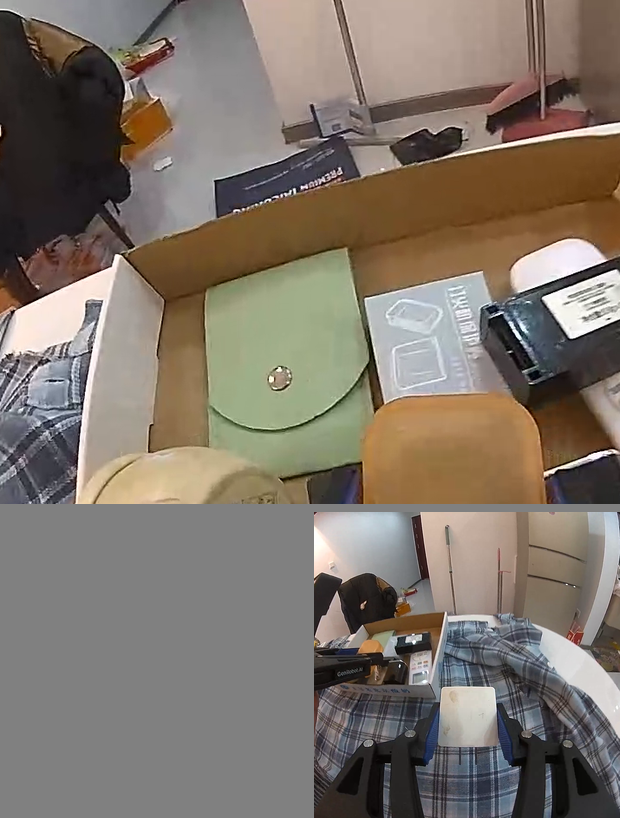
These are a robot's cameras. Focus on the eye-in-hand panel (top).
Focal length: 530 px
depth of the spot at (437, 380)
~17.2cm
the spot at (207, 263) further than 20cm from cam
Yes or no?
Yes
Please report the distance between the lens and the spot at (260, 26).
~148.5cm
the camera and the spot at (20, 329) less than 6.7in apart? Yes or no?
No
